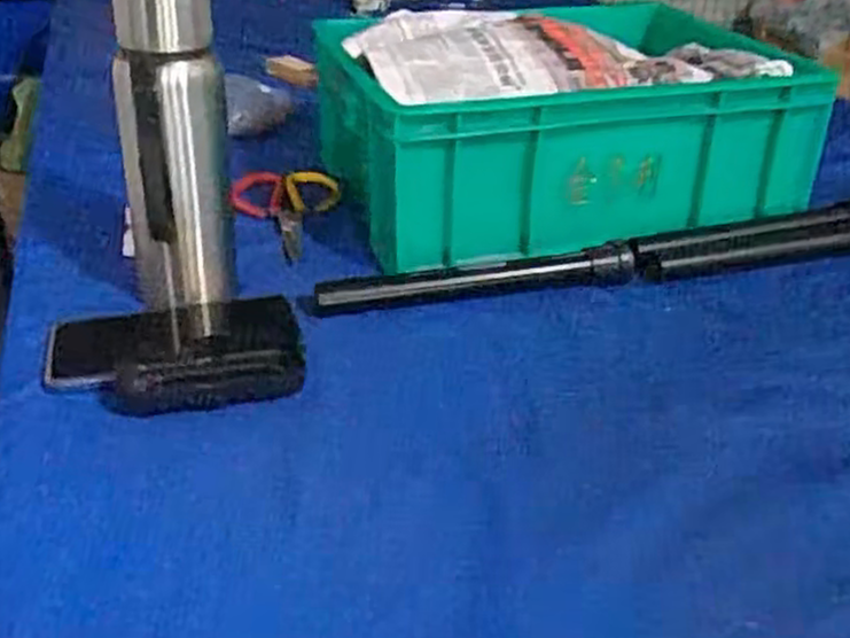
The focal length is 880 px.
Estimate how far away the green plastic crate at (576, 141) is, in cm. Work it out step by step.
Opposite edges: (318, 141), (831, 115)
True span ≈ 47.6 cm
Span in the image = √((831 − 318)² + (141 − 115)²) = 514 px
Depth = focal length × true span ÷ span in the image = 880 × 47.6 ÷ 514 = 81.5 cm
